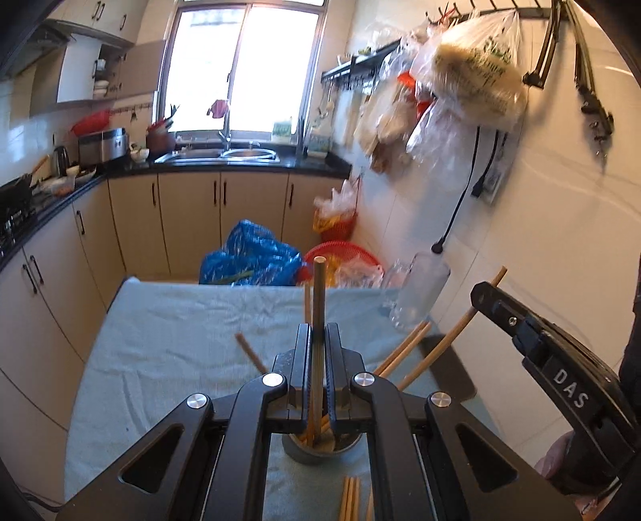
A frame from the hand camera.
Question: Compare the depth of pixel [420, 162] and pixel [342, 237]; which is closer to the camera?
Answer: Pixel [420, 162]

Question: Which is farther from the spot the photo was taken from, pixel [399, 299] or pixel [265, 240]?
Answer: Pixel [265, 240]

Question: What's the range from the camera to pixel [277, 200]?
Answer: 1.320 m

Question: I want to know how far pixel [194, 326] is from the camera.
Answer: 0.395 m

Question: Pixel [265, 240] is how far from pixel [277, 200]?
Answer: 0.569 m

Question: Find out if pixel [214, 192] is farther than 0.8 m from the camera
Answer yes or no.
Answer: Yes

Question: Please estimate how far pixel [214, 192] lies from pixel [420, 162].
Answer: 1.060 m

